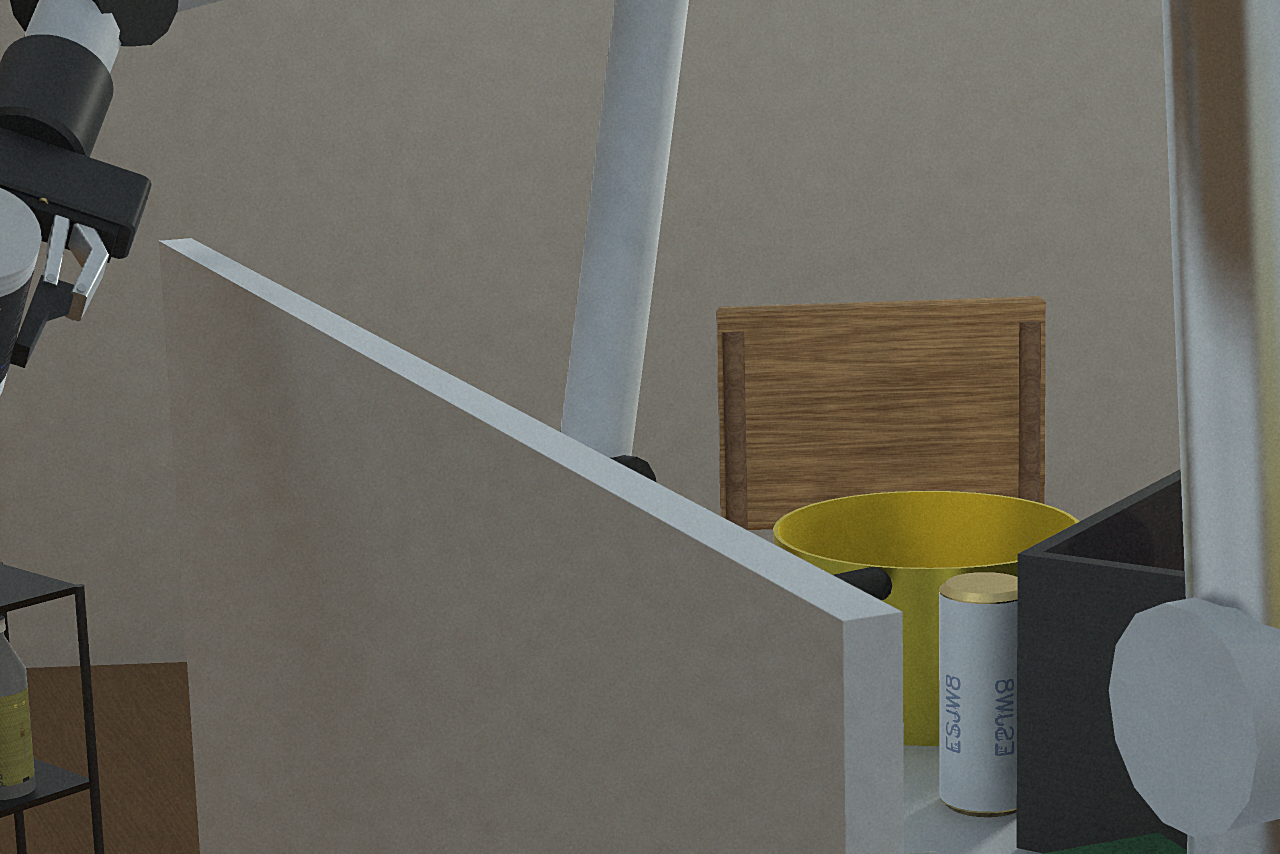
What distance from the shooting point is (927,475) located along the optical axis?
11.167 ft

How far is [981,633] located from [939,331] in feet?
6.219

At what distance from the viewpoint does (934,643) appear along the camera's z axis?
5.329 ft

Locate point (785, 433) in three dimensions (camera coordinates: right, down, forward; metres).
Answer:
(0.187, 0.008, 3.385)

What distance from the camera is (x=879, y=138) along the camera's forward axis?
15.229 ft

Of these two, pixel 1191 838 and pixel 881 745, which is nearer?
pixel 881 745

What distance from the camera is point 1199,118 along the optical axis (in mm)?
1095

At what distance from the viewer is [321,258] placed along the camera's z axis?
4.649 m

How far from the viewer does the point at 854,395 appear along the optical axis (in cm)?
337.7

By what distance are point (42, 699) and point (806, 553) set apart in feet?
10.463

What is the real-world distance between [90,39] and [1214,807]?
26.67 inches

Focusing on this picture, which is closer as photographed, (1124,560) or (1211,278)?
(1211,278)

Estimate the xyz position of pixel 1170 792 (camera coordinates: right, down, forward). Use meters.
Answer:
(0.230, 0.158, 1.141)

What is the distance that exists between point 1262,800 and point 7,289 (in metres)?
0.589

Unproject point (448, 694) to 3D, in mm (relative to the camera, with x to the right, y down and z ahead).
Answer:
(-84, 117, 1157)

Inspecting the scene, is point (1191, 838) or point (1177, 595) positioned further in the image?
point (1177, 595)

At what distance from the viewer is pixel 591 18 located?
4578mm

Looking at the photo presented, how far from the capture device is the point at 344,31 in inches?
179.78

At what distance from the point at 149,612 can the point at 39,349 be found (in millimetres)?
516

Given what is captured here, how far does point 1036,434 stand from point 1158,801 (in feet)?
7.411

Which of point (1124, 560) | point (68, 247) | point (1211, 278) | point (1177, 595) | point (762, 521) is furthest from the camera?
point (762, 521)

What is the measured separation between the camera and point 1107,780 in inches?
56.32

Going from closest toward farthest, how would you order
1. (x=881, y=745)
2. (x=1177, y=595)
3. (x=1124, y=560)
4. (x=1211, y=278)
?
(x=881, y=745)
(x=1211, y=278)
(x=1177, y=595)
(x=1124, y=560)
